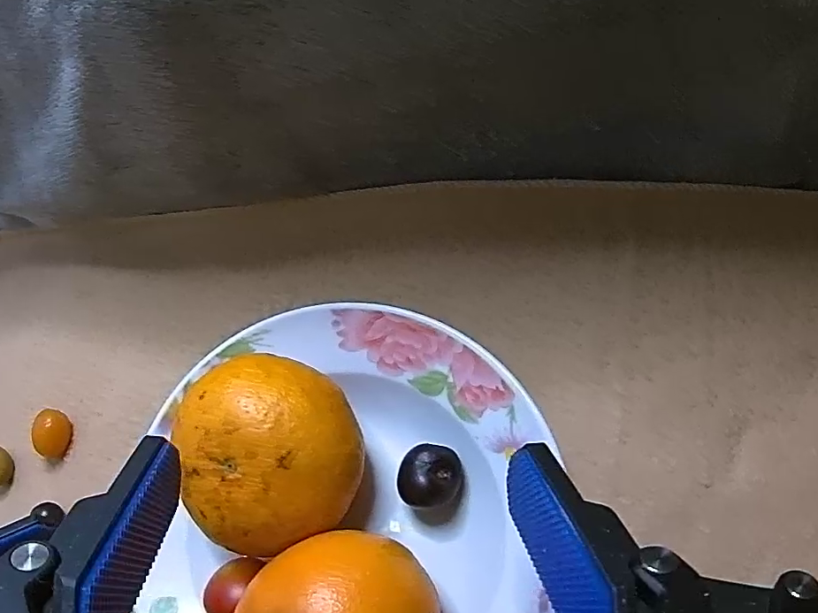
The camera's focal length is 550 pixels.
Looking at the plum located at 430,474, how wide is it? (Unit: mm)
Probably around 25 millimetres.

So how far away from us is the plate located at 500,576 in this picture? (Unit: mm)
Looks like 163 millimetres.

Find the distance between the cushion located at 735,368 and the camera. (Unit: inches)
6.6 inches, roughly.

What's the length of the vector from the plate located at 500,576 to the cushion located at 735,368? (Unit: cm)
Straight line: 11.8 centimetres.

